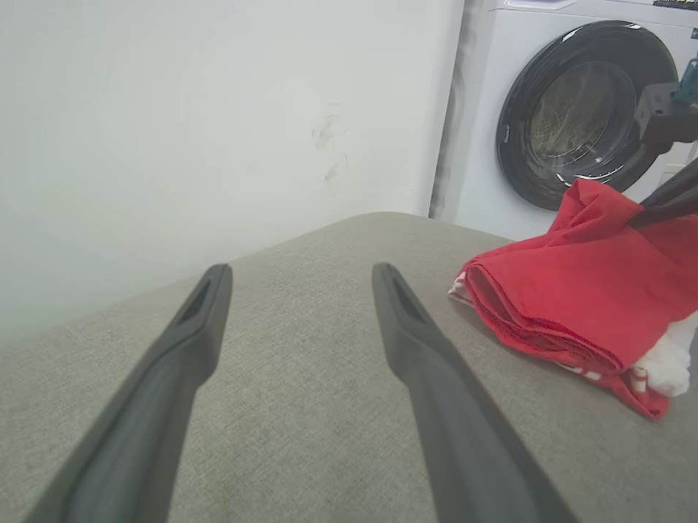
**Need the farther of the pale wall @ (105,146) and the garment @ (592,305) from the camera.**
the pale wall

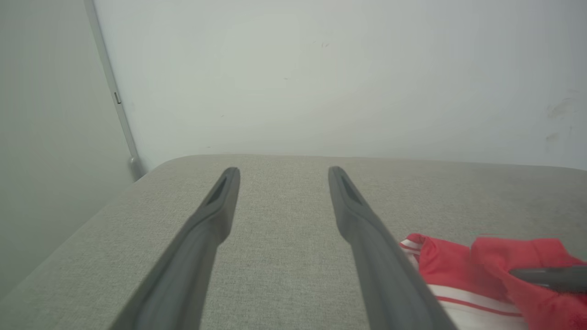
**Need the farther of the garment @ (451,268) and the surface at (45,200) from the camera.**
the surface at (45,200)

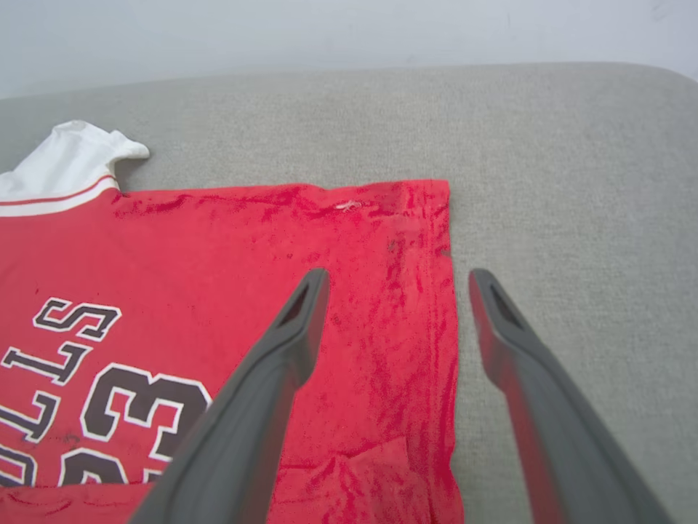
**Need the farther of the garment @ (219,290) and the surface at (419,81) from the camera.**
the surface at (419,81)

